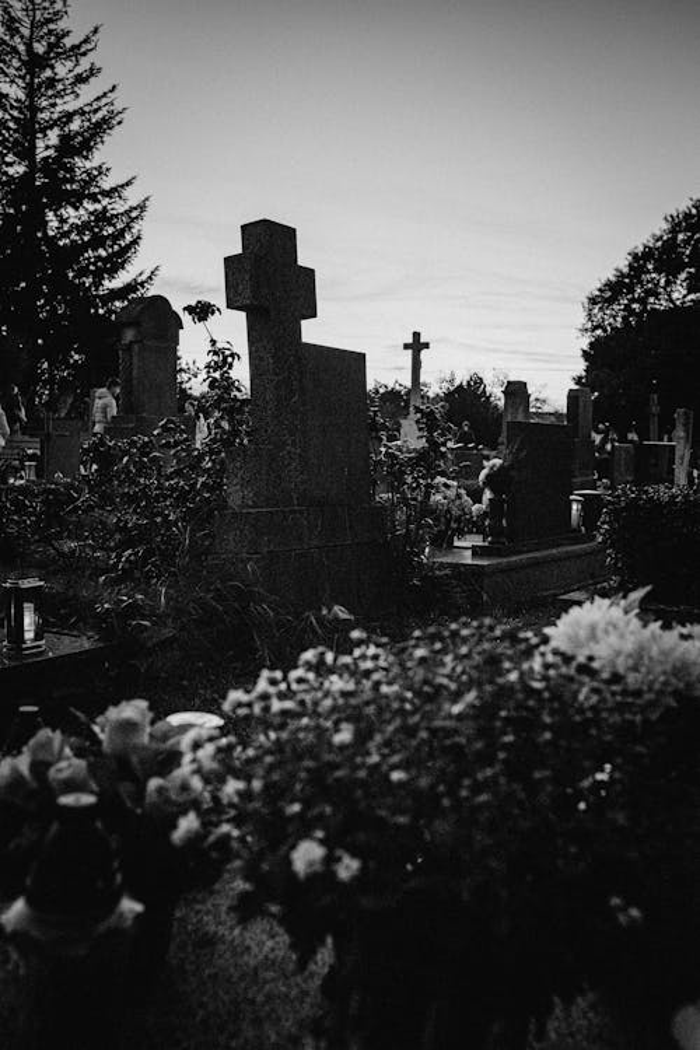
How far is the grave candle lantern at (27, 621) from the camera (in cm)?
436.3
